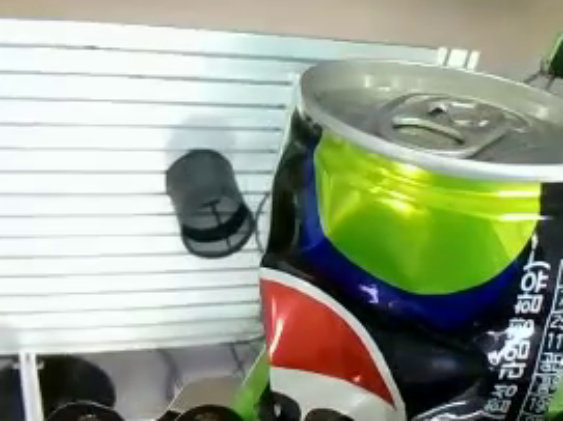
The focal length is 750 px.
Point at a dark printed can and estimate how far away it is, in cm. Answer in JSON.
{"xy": [445, 193], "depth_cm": 10.9}
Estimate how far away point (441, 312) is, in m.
0.112
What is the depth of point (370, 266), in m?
0.114
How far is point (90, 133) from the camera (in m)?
0.709
